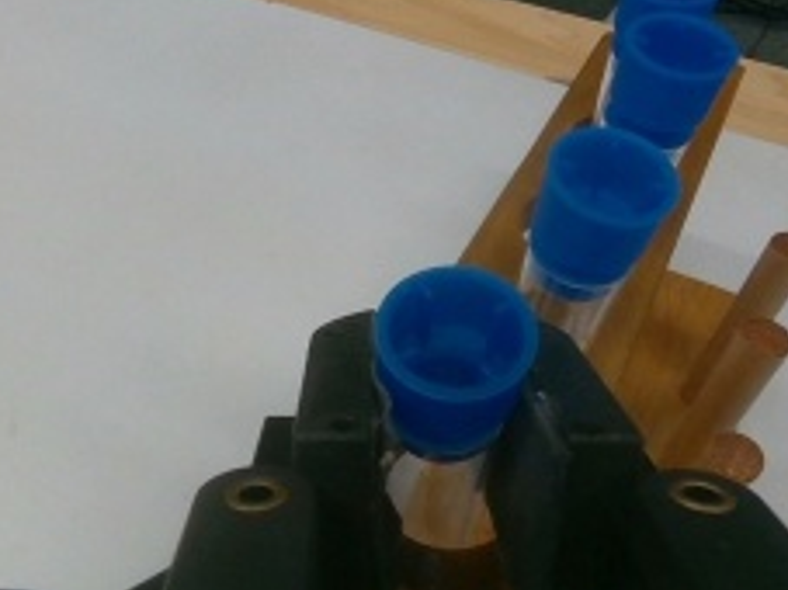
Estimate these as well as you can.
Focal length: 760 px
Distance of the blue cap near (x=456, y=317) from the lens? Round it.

3 inches.

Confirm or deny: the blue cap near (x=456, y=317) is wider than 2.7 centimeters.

Nope.

